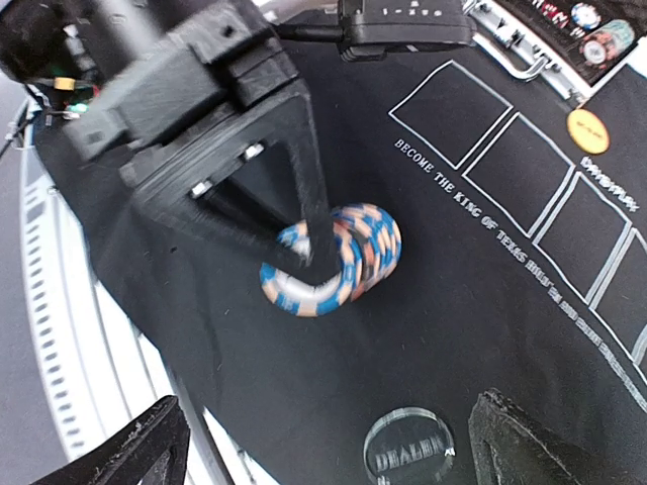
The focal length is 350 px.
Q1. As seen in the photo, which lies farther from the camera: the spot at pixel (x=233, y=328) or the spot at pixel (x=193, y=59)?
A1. the spot at pixel (x=233, y=328)

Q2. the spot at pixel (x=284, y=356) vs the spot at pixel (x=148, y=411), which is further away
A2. the spot at pixel (x=284, y=356)

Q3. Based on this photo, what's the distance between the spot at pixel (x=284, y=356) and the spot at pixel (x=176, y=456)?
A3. 5.2 inches

